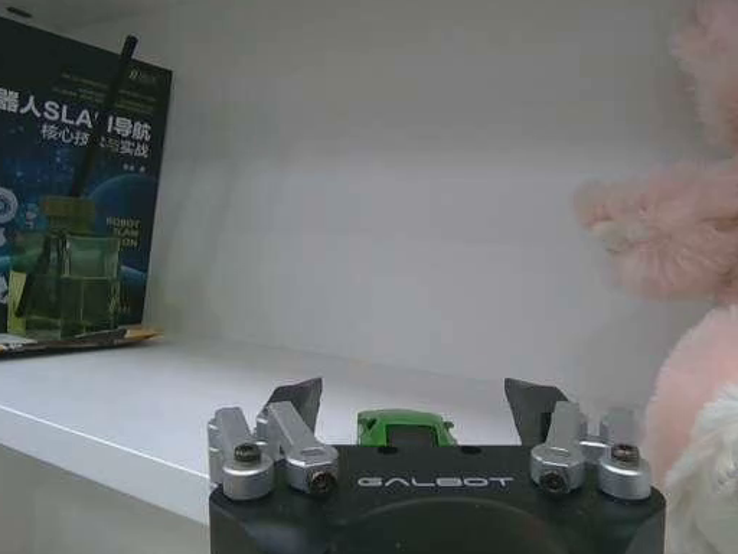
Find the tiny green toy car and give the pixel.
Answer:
[405, 424]

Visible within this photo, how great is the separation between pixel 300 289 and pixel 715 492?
1.243ft

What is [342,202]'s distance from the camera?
0.464 meters

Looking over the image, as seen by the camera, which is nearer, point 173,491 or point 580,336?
point 173,491

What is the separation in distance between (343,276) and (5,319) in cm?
29.0

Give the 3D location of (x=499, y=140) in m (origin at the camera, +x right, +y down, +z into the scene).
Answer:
(0.092, -0.097, 0.395)

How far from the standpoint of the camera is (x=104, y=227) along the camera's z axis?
1.793 feet

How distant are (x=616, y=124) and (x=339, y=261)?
0.756 ft

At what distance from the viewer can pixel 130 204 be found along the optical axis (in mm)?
561

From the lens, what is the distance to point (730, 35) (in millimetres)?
249

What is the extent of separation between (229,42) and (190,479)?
44.0cm

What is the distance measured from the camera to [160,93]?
0.559 meters

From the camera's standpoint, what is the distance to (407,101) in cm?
43.3

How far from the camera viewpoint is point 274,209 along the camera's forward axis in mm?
501

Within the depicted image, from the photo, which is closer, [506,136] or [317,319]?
[506,136]

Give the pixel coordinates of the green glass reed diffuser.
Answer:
[68, 284]

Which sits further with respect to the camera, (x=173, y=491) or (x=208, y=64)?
(x=208, y=64)

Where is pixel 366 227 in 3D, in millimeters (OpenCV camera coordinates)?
(-2, -40, 452)

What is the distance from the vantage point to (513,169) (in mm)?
389
